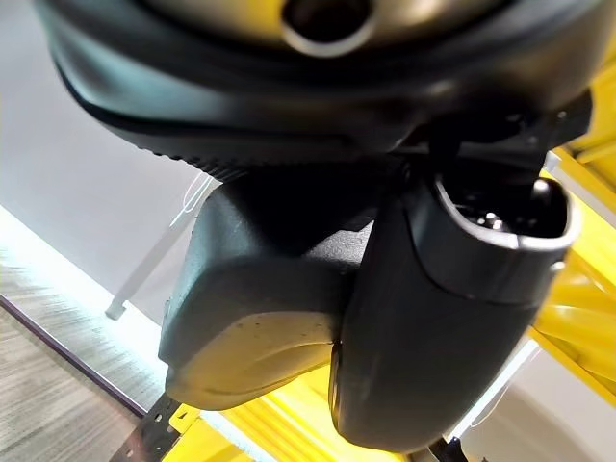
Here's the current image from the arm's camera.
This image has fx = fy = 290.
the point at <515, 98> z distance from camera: 49 mm
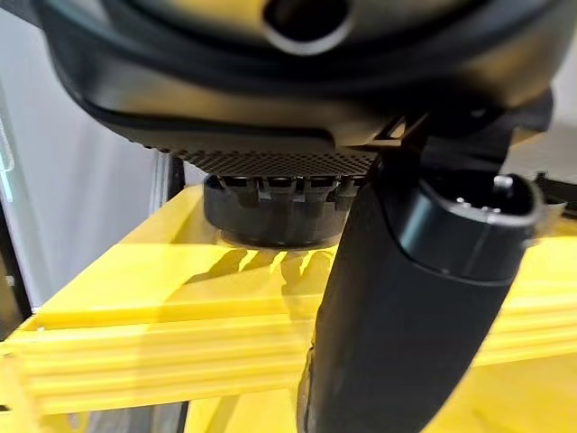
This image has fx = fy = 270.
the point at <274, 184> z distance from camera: 114 mm
